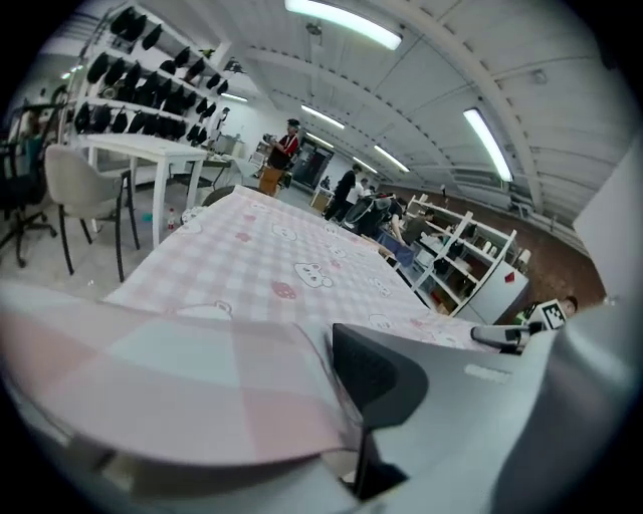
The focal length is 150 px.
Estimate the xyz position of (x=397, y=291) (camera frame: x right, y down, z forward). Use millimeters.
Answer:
(242, 130, 456)

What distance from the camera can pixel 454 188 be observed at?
303.8cm

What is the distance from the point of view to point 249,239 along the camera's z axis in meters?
0.292

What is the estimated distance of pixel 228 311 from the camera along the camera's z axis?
0.151m

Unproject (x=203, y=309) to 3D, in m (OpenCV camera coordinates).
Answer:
(-0.129, 0.063, 0.134)

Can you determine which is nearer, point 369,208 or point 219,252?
point 219,252

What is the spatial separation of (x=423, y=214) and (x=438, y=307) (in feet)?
7.376

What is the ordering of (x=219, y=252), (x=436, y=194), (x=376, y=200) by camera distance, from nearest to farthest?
(x=219, y=252)
(x=376, y=200)
(x=436, y=194)

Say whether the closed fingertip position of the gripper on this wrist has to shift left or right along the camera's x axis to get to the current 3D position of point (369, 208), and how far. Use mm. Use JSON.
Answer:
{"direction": "right", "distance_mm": 563}

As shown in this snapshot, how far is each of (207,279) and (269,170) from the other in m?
2.628

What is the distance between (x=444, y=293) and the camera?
2510mm

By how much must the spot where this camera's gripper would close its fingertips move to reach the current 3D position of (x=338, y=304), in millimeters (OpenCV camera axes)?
(20, 43, 156)

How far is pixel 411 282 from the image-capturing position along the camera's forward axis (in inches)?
113.27

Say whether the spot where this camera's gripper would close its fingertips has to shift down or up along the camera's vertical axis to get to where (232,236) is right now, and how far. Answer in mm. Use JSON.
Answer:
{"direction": "up", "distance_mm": 83}

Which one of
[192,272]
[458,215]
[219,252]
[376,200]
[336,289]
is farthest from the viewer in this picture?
[458,215]

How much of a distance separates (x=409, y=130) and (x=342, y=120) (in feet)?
6.846

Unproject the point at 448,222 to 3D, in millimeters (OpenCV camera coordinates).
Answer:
(2934, -688, 2921)

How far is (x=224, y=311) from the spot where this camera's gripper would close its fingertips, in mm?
125

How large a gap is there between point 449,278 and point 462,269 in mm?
605

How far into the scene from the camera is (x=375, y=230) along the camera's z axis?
1.900m

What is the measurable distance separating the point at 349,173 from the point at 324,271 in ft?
11.800

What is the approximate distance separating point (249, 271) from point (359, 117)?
4344mm

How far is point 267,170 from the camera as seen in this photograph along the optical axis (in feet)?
7.476

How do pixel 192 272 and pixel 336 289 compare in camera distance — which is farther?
pixel 336 289

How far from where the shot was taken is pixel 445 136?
1.808 meters

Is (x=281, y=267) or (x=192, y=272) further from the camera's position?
(x=281, y=267)

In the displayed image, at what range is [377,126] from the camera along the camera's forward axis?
2.912 meters
